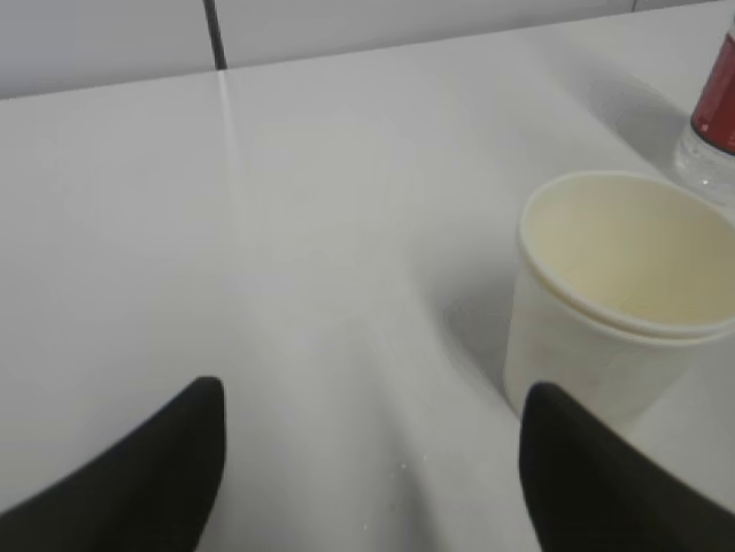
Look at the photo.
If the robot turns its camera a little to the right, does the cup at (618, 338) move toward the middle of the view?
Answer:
yes
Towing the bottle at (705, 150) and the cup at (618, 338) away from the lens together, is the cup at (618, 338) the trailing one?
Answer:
yes
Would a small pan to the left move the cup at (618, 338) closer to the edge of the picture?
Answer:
yes
